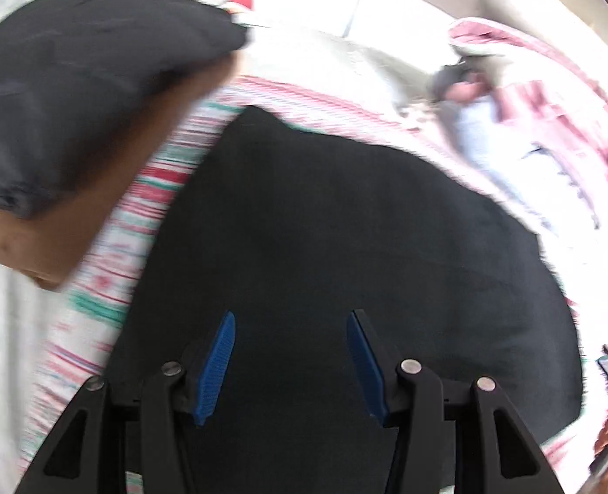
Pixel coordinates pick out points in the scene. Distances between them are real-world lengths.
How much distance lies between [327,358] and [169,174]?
0.824 ft

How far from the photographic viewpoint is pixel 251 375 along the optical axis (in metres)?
0.176

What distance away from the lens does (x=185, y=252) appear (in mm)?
215

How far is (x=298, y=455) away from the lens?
0.497ft

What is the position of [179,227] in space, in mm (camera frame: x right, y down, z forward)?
(-113, -18, 228)

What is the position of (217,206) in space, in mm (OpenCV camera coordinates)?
(-81, -38, 246)

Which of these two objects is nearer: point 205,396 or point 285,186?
point 205,396

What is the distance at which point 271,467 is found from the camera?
0.464 feet

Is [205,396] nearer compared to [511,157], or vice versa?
[205,396]

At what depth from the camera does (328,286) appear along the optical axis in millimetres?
228

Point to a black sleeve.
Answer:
[59,95]

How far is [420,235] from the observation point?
27.7 centimetres

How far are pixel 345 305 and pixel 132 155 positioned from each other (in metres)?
0.262

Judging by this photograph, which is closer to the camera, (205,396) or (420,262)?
(205,396)

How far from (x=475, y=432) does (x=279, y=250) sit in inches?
8.01

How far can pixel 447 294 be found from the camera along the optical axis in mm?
247

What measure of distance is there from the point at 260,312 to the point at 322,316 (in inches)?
1.96

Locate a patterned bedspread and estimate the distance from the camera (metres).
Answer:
(125, 253), 0.206 metres

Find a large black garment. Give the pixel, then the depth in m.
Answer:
(344, 244), 0.252 m

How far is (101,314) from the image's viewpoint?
170 millimetres
